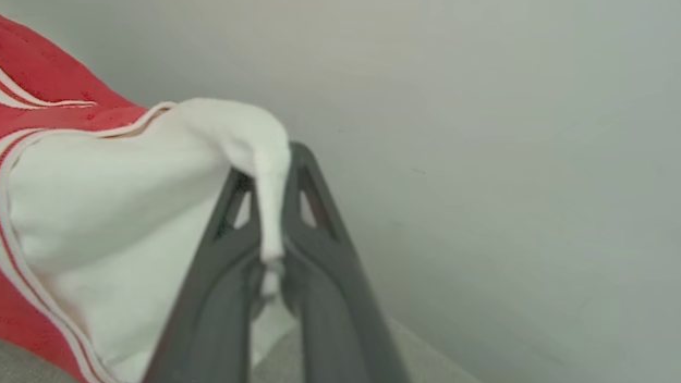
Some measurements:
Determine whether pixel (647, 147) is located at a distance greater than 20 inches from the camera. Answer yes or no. no
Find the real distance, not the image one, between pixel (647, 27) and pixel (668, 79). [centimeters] It's about 3.7 centimeters.
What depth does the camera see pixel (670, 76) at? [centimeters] That's 33.9 centimeters.
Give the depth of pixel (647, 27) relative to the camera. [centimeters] About 32.5 centimeters.
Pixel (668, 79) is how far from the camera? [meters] Roughly 0.340 meters.
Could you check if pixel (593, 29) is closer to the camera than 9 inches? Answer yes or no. no
